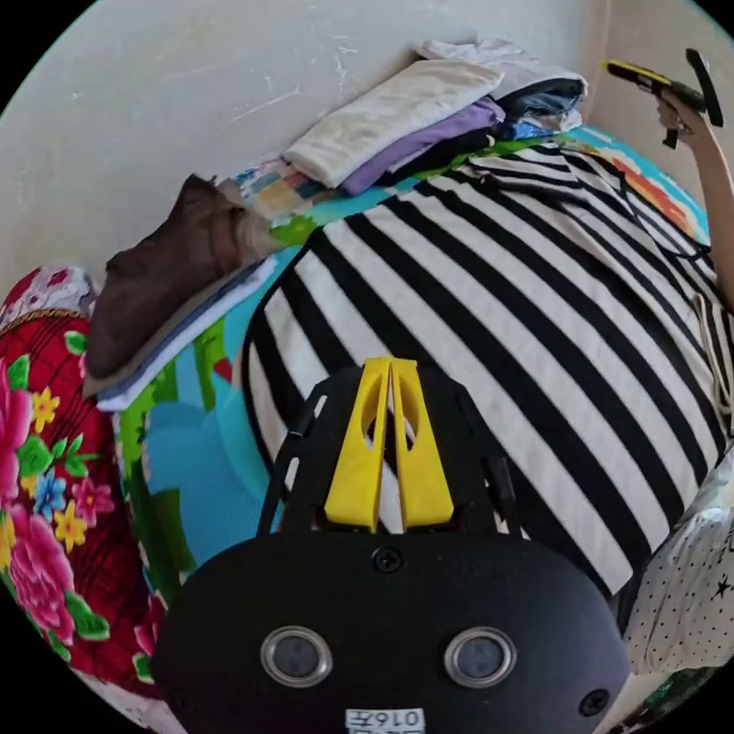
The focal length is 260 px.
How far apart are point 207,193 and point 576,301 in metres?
0.79

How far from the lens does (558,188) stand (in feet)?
1.34

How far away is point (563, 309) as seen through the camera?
33.4cm

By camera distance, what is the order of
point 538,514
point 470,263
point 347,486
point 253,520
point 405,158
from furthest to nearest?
point 405,158 > point 470,263 > point 253,520 > point 538,514 > point 347,486

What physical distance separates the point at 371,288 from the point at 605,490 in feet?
1.59

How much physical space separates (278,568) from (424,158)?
72.1 centimetres

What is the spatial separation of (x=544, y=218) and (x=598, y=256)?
13.9cm

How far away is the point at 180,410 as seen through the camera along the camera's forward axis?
0.42m

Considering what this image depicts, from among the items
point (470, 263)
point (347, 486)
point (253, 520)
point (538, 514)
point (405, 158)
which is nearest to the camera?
point (347, 486)

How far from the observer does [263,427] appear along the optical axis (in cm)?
37.0

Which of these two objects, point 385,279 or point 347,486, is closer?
point 347,486

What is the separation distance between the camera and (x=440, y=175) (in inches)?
19.31

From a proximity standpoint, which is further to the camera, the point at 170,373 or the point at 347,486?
the point at 170,373

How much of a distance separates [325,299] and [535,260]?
38.0 cm

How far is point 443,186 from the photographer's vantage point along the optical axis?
0.47 m

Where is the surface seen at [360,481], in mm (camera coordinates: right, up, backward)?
(-2, -33, -71)

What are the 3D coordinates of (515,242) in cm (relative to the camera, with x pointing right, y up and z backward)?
(27.2, 23.2, -39.4)

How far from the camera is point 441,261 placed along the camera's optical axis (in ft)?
1.35

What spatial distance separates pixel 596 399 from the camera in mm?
281

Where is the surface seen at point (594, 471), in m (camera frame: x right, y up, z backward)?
(0.312, -0.152, -0.253)

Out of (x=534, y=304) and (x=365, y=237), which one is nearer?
(x=534, y=304)

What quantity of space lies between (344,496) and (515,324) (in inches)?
14.82

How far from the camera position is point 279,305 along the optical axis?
437 mm
